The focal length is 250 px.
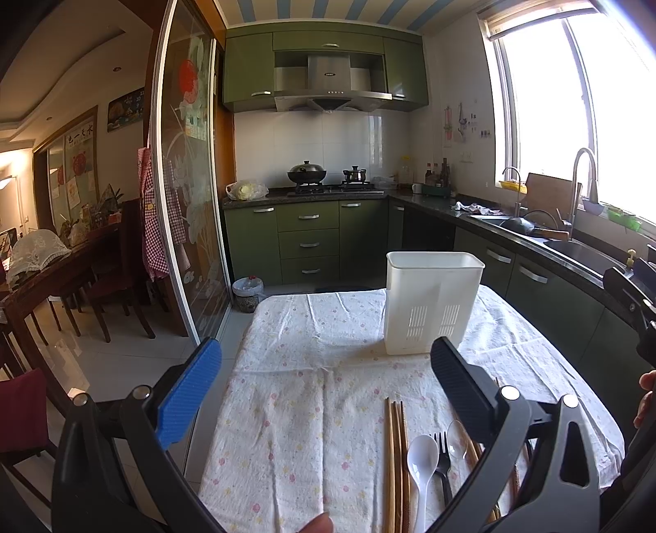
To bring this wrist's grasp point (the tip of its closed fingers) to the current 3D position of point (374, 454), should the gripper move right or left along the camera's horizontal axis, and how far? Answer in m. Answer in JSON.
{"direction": "right", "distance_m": 0.056}

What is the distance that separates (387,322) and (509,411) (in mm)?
321

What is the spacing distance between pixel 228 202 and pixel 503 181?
1.960 metres

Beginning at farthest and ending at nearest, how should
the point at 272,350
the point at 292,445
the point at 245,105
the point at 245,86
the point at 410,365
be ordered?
the point at 245,105 > the point at 245,86 > the point at 272,350 > the point at 410,365 > the point at 292,445

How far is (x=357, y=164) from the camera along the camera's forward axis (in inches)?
90.92

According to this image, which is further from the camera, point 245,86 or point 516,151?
point 245,86

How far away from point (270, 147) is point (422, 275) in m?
2.247

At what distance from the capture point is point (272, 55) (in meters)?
1.482

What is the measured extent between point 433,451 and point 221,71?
8.105ft

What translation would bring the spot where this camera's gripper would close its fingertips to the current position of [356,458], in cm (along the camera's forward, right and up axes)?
(9.5, 3.5, -17.8)

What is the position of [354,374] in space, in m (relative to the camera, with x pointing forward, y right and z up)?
(0.352, 0.043, -0.157)

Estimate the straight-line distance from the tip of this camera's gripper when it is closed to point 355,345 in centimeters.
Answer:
30.6

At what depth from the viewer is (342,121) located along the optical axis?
6.992 feet

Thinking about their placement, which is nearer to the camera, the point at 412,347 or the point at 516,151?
the point at 412,347

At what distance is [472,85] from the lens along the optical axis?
1245 millimetres

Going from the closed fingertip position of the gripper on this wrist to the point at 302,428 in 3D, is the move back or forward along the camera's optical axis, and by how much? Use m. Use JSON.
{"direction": "forward", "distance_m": 0.136}

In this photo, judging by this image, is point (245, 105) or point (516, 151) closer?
point (516, 151)

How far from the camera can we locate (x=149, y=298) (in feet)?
6.297

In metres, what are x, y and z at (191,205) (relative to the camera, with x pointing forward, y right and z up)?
(1.236, -0.751, 0.357)

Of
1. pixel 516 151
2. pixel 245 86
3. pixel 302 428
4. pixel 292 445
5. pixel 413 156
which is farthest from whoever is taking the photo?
pixel 413 156

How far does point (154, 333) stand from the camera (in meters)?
1.542

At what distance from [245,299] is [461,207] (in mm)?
1596

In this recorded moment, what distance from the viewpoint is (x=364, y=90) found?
199.0 cm

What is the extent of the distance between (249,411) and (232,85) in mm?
2193

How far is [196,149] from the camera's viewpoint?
4.167 ft

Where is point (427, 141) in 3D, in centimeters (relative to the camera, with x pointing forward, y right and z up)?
(199.6, 94.7, 119.5)

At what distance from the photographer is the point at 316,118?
209.0cm
